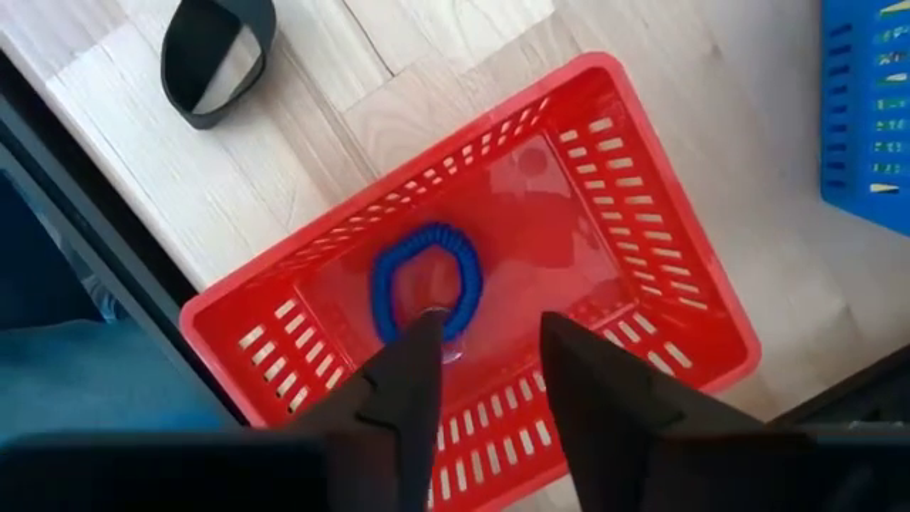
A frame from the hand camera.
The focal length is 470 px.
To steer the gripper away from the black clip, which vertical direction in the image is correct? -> Down
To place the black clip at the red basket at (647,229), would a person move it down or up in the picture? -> Down
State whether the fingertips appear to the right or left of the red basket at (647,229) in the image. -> Left
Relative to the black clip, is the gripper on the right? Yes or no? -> Yes
